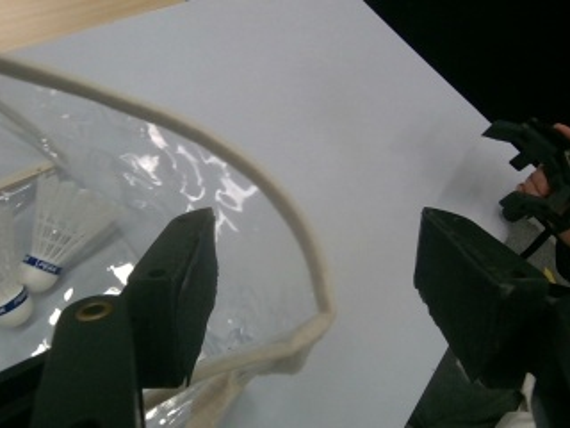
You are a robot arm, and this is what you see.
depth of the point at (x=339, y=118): 0.487 metres
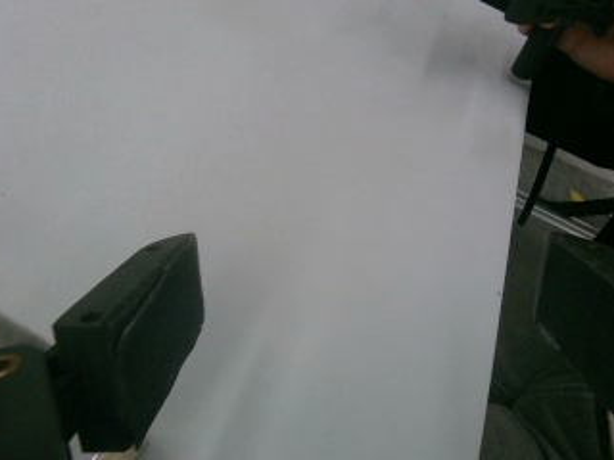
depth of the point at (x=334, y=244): 0.234 metres
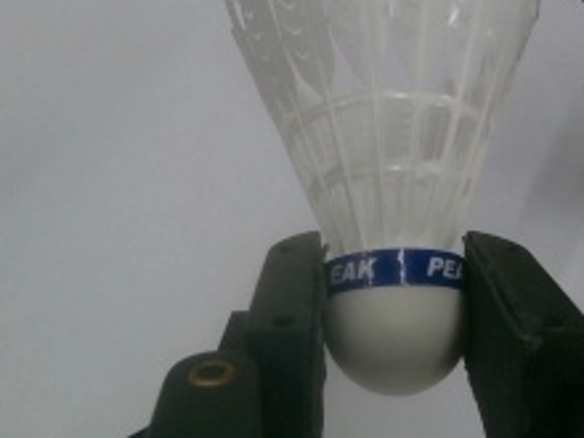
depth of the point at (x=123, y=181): 0.285 metres
